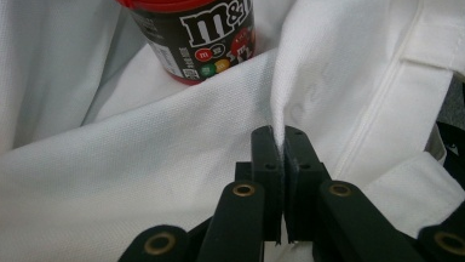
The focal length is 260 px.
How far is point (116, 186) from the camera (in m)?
0.105
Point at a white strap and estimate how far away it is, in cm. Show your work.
Location: (457, 49)
Opposite edges: (449, 68), (464, 27)
Size in the image = √((464 − 449)² + (68 − 27)²) = 44 px
Actual size ≈ 2.0 cm
Depth = focal length × actual size / size in the image = 260 × 2.0 / 44 = 11.8 cm
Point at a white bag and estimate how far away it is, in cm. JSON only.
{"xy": [346, 75], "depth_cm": 11.5}
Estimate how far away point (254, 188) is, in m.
0.071
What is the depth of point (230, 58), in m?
0.148
